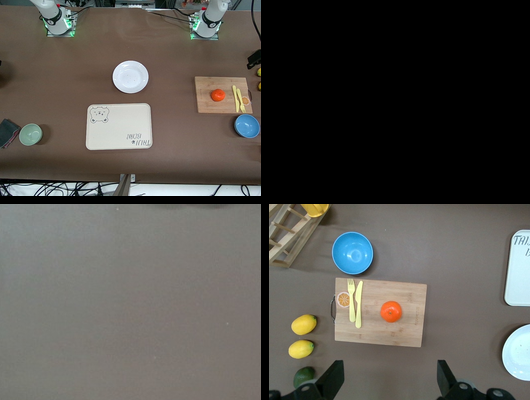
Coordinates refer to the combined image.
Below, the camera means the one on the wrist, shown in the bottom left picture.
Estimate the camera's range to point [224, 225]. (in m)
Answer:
Roughly 0.538 m.
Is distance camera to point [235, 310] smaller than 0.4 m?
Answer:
Nope.
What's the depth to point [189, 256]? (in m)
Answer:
Roughly 0.550 m.
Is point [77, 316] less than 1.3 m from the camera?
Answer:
Yep.
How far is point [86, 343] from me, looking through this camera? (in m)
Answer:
Roughly 0.587 m.
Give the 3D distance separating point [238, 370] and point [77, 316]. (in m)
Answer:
Roughly 0.247 m.
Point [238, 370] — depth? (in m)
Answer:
Roughly 0.553 m.
